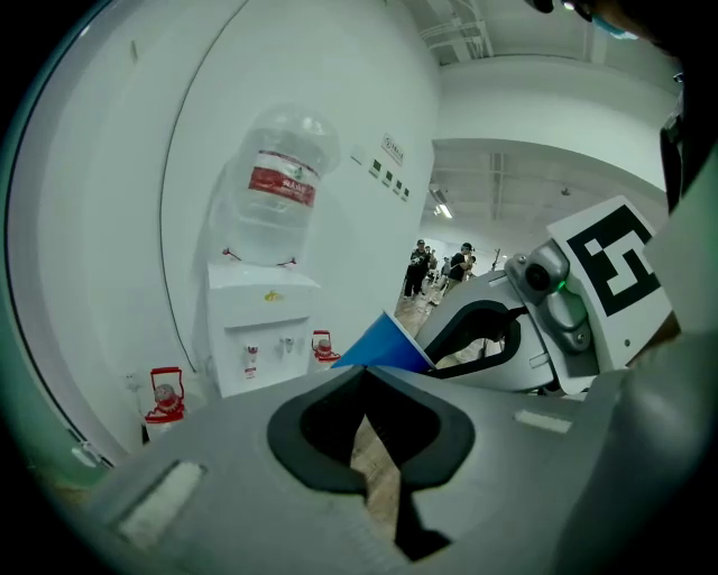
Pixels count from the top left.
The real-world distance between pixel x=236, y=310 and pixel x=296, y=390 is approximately 360mm.
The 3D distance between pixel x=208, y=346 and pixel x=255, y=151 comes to 680mm.
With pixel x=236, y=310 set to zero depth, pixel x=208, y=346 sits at 175mm.
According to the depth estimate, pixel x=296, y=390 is 68mm from the camera.
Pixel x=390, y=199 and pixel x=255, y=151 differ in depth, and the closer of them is pixel x=255, y=151.
